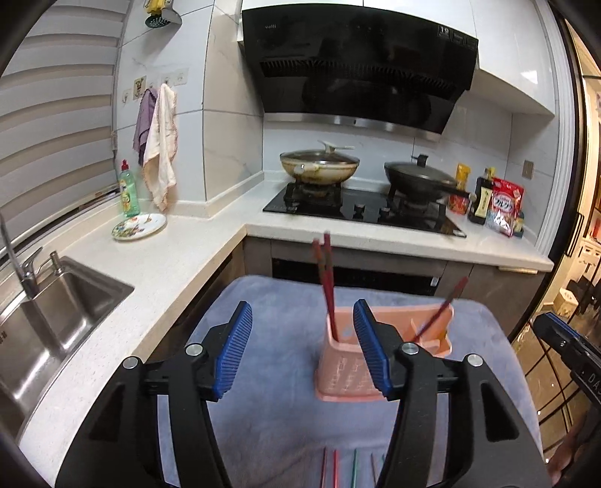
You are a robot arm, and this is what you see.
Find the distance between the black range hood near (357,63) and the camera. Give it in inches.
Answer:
26.2 inches
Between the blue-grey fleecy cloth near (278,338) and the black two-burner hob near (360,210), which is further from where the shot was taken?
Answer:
The black two-burner hob
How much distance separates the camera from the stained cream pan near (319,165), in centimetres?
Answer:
77.3 centimetres
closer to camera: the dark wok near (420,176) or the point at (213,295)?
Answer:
The point at (213,295)
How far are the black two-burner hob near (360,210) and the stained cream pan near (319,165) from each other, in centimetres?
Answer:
21.1 centimetres
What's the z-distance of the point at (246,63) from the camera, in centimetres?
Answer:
74.3 centimetres
